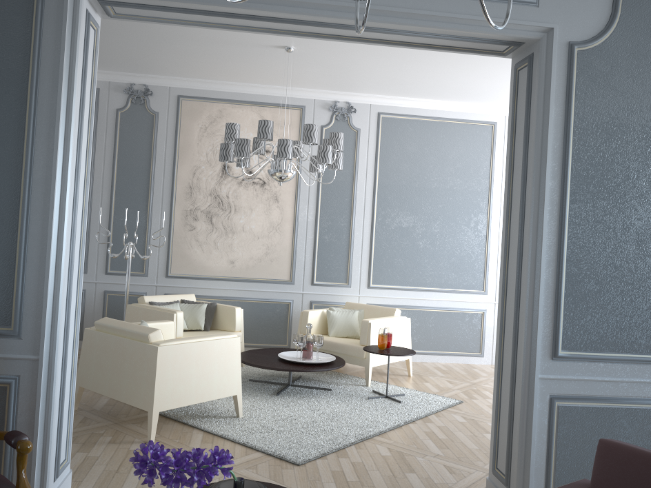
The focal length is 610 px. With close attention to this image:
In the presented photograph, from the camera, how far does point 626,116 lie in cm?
280

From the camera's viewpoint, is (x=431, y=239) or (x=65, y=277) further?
(x=431, y=239)

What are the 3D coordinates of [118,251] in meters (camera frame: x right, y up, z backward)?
(-2.06, -0.07, -6.06)

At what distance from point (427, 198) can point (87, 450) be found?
4226 millimetres

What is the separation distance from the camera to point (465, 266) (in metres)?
6.50

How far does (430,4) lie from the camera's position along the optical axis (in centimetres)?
269

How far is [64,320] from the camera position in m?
2.58

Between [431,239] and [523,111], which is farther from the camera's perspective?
[431,239]

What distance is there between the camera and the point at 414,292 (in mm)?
6435

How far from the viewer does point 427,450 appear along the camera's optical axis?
12.1ft

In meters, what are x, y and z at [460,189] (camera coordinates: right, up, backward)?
(1.43, 0.57, -6.48)

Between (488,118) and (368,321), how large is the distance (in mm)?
2743

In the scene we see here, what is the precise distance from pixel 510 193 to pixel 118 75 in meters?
4.46

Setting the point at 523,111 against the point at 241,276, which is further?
the point at 241,276

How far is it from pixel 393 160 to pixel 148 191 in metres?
2.52

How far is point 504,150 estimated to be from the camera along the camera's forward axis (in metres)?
6.54

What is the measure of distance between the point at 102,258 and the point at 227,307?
57.1 inches

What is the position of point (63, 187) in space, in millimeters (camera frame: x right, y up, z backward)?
(-1088, 236, -2519)

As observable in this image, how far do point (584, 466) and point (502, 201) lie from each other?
13.4 feet

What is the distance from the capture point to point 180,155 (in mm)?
6124

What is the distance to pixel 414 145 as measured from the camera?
641 cm

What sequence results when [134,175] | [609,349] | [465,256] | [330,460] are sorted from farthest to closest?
[465,256]
[134,175]
[330,460]
[609,349]

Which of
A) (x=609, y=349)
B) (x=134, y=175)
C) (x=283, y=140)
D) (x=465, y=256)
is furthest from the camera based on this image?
(x=465, y=256)
